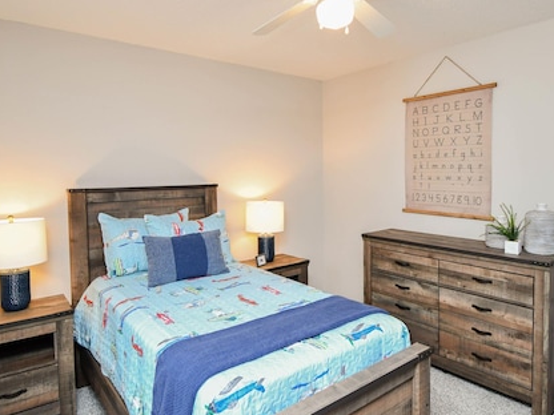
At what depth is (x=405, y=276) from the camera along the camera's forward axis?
311 cm

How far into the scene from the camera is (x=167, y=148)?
3499 millimetres

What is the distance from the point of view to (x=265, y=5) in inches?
95.8

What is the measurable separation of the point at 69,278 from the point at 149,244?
706 millimetres

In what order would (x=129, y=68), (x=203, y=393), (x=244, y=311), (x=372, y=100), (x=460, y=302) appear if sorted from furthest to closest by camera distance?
(x=372, y=100) → (x=129, y=68) → (x=460, y=302) → (x=244, y=311) → (x=203, y=393)

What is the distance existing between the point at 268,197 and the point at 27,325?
2.21 m

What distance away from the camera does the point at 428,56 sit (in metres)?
3.31

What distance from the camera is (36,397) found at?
2.62 meters

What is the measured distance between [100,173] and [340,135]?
7.65ft

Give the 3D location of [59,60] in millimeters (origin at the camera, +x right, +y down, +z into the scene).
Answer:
(-1538, -1057, 3004)

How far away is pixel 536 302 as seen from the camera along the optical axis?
7.66 ft

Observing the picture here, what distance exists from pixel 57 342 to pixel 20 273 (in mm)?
491

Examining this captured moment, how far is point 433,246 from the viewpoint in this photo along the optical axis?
113 inches

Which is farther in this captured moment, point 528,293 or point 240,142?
point 240,142

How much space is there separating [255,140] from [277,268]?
1272 mm

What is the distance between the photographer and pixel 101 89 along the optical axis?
3181 mm

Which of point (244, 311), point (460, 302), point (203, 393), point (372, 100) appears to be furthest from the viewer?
point (372, 100)

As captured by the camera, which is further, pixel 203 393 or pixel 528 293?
pixel 528 293

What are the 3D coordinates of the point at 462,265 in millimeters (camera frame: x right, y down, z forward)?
(1293, 400, 2719)

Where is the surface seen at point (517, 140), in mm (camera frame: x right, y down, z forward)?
(1756, -491, 2779)

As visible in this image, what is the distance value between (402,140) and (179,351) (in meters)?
2.69

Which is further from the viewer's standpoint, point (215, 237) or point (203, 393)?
point (215, 237)

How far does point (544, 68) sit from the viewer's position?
2.58m
